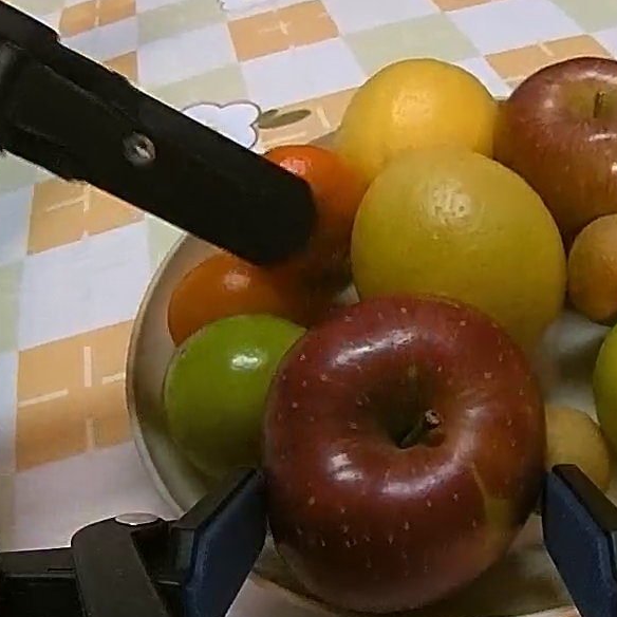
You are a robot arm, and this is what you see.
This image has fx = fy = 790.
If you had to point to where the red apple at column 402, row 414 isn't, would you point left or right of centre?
left
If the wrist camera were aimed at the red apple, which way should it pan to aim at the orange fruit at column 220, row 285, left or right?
left
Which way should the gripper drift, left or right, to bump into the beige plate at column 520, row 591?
right
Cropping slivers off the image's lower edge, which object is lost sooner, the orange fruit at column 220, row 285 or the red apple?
the red apple
